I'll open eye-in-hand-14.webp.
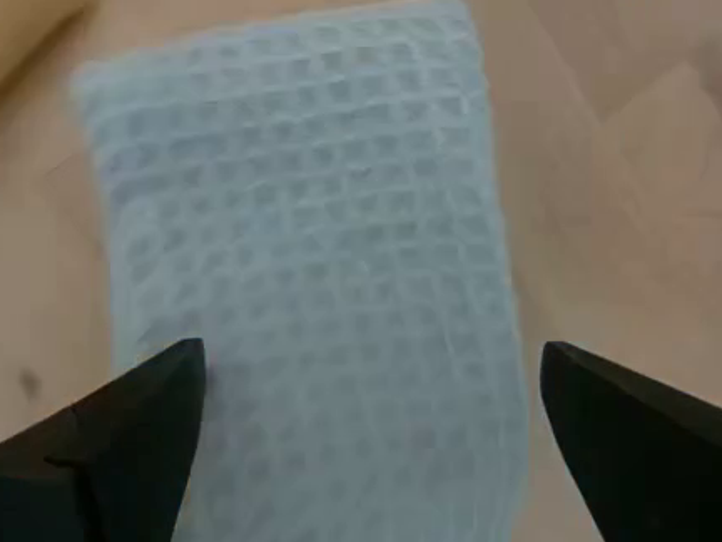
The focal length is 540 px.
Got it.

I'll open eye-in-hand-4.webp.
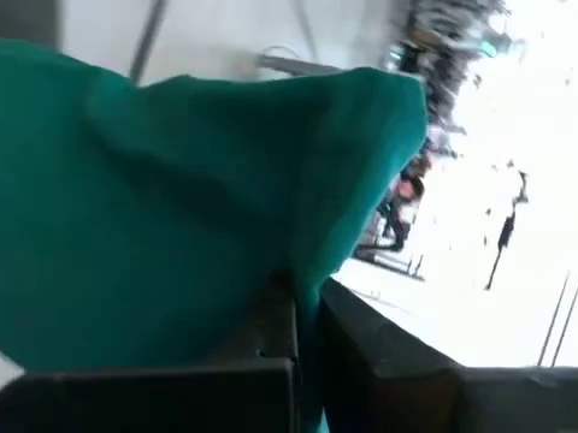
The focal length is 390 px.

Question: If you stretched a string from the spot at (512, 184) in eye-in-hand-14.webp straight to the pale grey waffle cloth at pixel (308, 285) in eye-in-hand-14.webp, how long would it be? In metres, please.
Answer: Approx. 0.068 m.

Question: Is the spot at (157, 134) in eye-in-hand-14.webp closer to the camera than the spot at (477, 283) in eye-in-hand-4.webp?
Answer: Yes.

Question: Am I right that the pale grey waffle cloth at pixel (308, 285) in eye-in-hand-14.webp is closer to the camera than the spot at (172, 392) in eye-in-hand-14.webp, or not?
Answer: No.

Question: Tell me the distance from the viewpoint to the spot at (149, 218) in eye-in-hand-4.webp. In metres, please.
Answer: Approx. 0.132 m.

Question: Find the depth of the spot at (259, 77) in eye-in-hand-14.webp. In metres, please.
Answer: Approx. 0.133 m.

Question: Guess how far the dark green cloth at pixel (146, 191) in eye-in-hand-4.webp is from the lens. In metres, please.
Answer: Approx. 0.134 m.

